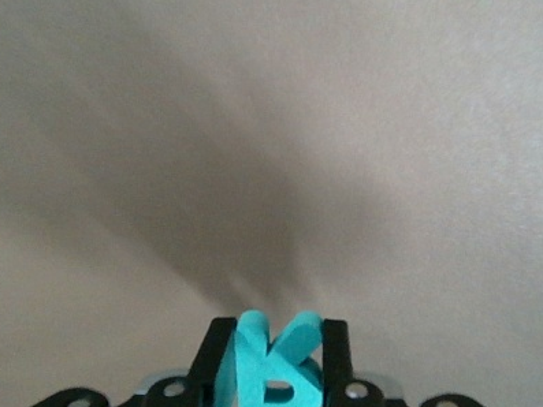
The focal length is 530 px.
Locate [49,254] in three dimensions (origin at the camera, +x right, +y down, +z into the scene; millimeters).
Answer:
(-81, 18, 203)

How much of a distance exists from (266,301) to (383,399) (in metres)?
0.082

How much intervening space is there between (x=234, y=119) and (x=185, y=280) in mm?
63

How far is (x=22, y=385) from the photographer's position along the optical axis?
226 mm

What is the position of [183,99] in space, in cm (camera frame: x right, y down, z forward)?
(-2.9, -3.5, 17.5)

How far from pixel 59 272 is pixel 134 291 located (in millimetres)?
29

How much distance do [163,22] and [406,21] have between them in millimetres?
76

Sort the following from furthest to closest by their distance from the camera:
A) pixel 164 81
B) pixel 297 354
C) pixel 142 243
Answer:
1. pixel 142 243
2. pixel 164 81
3. pixel 297 354

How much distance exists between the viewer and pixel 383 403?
0.385 ft

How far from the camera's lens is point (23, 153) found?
19.0cm

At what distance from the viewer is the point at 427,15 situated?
0.154 metres

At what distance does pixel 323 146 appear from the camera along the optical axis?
0.568 ft

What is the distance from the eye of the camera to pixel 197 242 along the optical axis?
0.192 m

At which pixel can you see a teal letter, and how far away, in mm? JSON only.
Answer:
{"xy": [275, 370], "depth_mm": 153}

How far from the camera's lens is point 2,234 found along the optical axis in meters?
0.203

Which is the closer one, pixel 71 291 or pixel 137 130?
pixel 137 130

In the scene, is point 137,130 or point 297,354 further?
point 137,130

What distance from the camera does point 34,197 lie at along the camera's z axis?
0.196m
